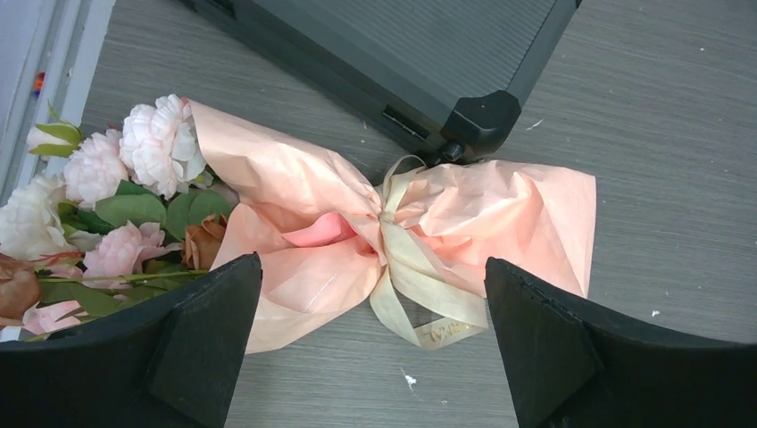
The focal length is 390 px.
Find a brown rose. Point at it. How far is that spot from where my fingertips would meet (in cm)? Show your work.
Where the fingertips would meet: pixel (370, 262), depth ≈ 14.9 cm
Brown rose: pixel (203, 236), depth ≈ 25.5 cm
Forward = object depth - fingertip depth = 25.5 - 14.9 = 10.6 cm
Right of the fingertips ≈ -11.2 cm
Down from the fingertips ≈ -0.4 cm
Total distance = sqrt(forward^2 + right^2 + down^2) = sqrt(10.6^2 + (-11.2)^2 + (-0.4)^2) = 15.4 cm
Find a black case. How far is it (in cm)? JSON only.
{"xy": [432, 64], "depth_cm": 29.1}
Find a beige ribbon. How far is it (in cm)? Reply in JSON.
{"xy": [411, 275], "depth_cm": 28.8}
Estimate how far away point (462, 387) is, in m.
0.362
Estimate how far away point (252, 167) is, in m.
0.268
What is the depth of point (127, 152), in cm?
26.4
